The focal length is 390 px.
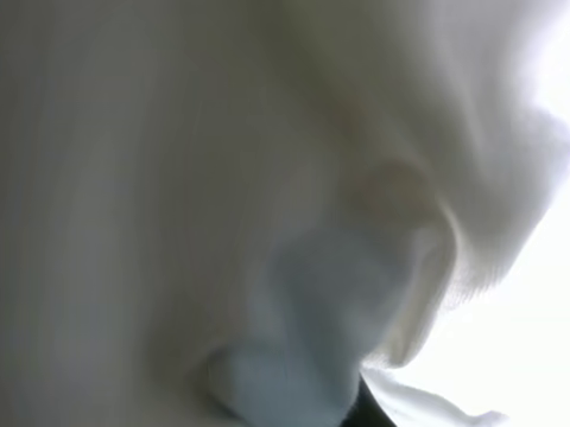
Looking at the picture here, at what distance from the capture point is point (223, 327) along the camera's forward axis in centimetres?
7.7

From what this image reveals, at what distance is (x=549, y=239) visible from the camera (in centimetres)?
12.6

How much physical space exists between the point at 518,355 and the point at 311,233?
0.311 ft

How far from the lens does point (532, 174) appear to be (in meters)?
0.12

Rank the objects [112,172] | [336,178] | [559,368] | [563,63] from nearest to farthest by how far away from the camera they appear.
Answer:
[112,172] → [336,178] → [563,63] → [559,368]

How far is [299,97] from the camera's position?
79 mm

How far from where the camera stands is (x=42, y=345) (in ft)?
0.21

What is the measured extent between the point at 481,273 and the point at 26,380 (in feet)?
0.39

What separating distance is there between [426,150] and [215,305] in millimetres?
69

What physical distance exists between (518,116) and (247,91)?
90 mm

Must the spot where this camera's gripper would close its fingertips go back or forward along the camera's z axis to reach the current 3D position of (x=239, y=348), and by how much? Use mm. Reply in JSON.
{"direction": "back", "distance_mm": 18}

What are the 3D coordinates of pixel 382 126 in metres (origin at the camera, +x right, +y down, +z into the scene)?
(0.024, -0.021, 0.094)

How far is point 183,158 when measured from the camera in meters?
0.07

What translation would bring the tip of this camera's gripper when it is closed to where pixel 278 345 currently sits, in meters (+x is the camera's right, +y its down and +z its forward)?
(-0.001, -0.007, -0.016)

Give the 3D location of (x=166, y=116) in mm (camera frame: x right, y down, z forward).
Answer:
(-20, -16, 65)

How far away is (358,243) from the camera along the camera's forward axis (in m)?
0.09

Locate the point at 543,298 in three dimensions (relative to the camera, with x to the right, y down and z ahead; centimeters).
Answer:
(8.6, 2.8, 12.7)

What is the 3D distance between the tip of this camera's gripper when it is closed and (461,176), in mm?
72

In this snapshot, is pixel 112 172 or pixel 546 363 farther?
pixel 546 363

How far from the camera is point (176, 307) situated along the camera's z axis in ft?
0.24

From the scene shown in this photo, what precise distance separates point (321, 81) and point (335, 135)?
12 millimetres

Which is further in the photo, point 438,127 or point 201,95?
point 438,127

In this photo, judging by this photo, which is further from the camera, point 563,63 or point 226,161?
point 563,63

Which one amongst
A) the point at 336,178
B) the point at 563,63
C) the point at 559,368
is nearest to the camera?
the point at 336,178

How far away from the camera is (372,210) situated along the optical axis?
0.309 ft

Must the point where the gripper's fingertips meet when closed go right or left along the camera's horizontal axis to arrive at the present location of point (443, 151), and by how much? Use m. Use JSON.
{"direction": "right", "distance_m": 0.045}
